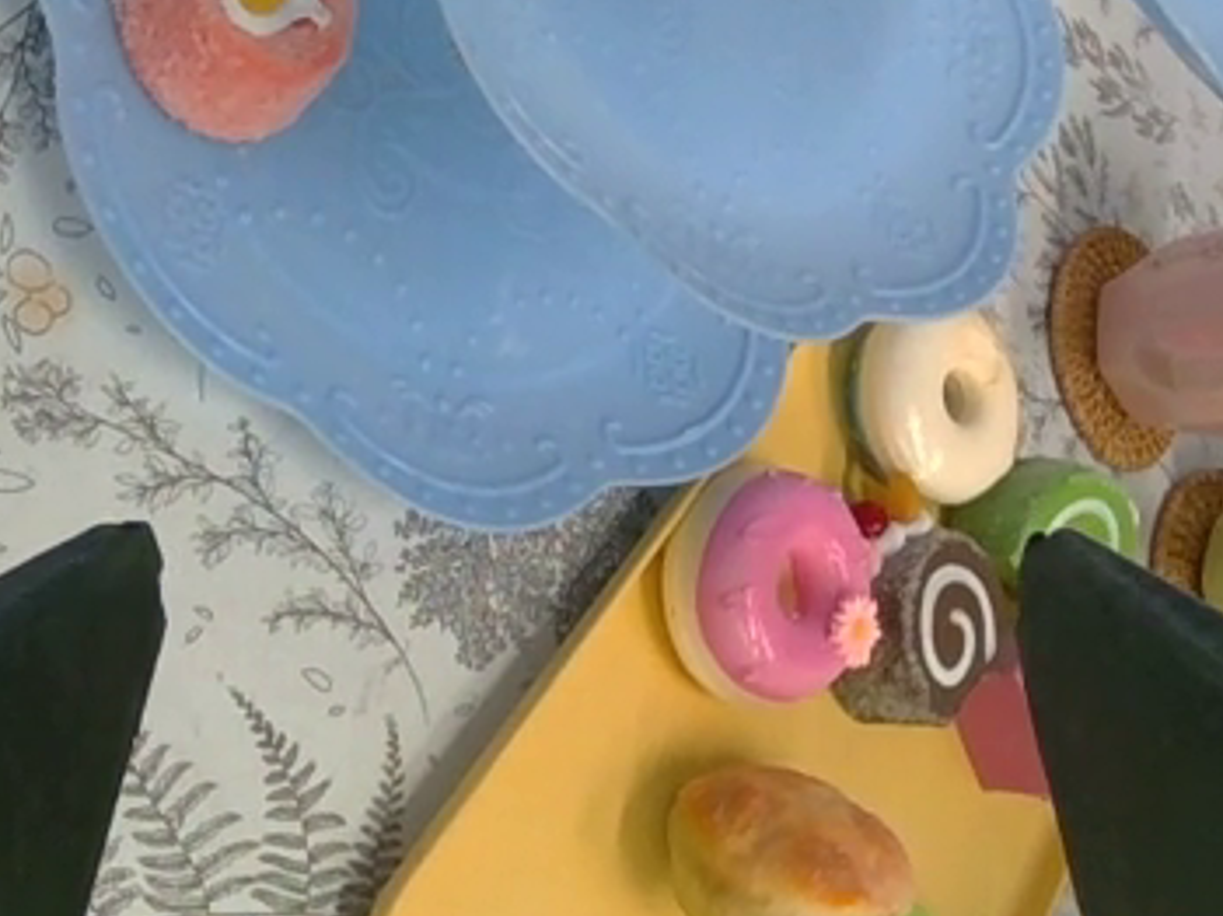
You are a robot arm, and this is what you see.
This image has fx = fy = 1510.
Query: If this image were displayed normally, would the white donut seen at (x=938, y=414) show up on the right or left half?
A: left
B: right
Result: B
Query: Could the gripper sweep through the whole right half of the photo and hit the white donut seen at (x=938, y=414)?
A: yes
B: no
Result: A
